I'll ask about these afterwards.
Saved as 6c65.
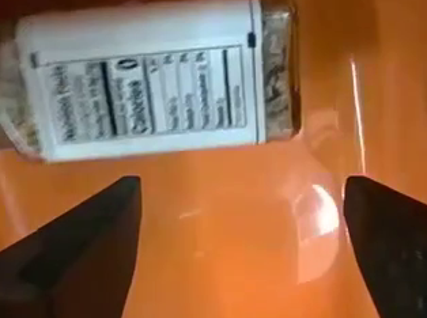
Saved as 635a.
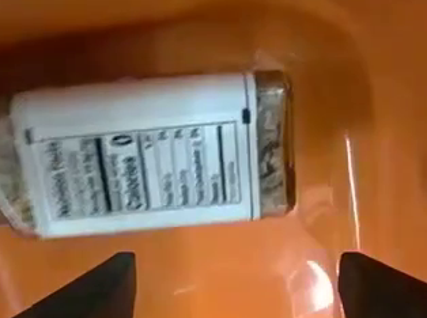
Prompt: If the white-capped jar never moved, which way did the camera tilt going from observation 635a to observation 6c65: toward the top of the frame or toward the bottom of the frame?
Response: toward the bottom of the frame

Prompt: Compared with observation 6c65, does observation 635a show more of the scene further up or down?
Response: up

